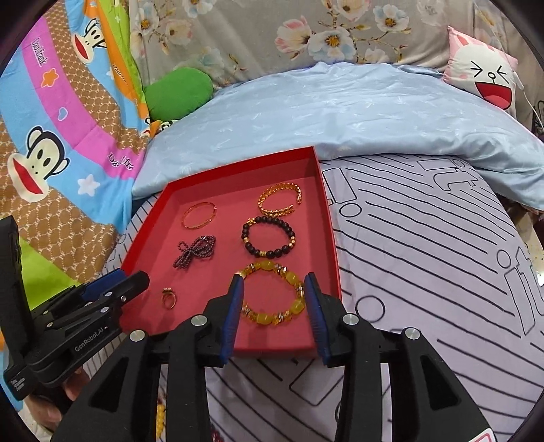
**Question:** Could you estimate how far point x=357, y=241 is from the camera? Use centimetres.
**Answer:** 20.2 centimetres.

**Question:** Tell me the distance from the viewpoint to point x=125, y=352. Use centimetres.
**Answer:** 5.3 centimetres.

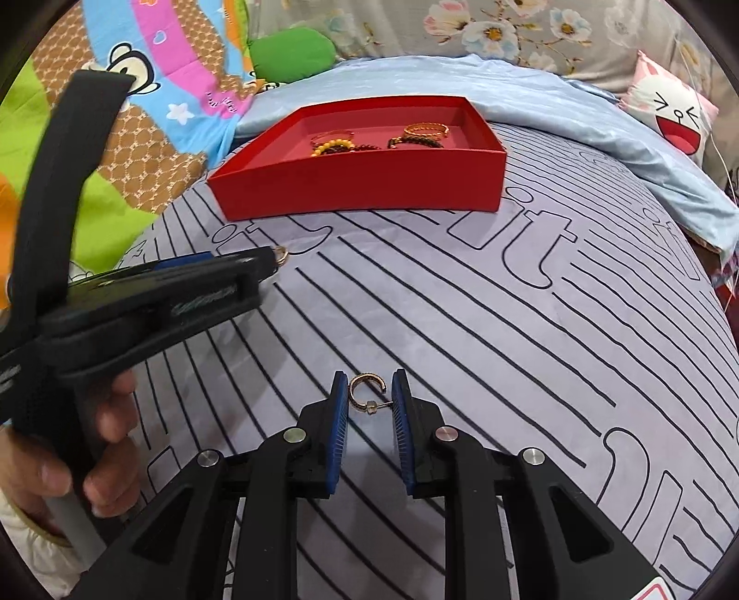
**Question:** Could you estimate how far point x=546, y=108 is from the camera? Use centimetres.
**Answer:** 33.1 centimetres.

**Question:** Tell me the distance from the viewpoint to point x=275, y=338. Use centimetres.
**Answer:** 15.6 centimetres.

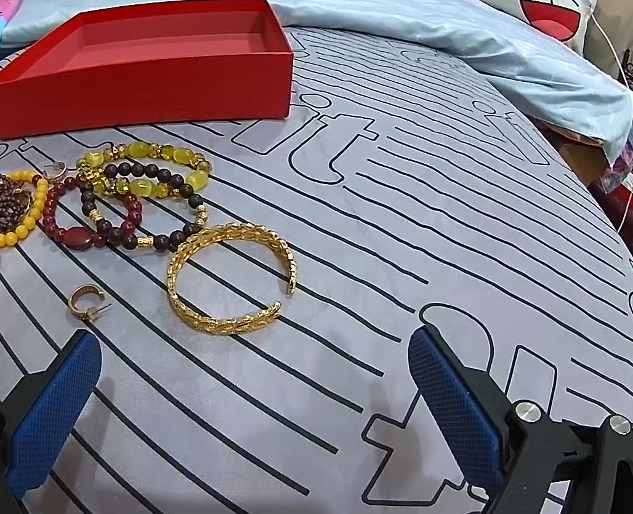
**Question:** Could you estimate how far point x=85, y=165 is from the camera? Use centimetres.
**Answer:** 19.2 centimetres.

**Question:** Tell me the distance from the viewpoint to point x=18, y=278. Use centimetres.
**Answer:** 14.8 centimetres.

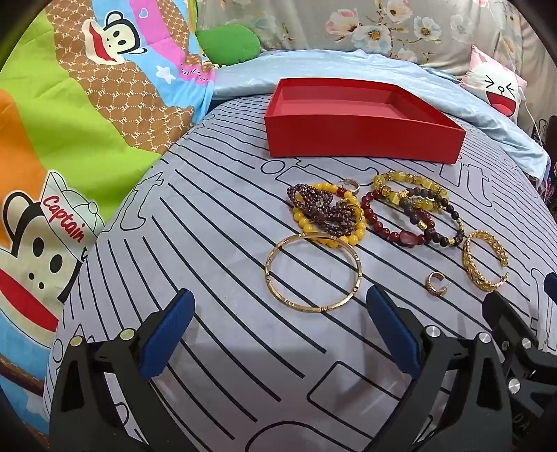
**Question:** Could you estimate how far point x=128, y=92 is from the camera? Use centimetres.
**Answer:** 27.2 centimetres.

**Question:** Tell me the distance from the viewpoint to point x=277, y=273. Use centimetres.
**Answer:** 14.0 centimetres.

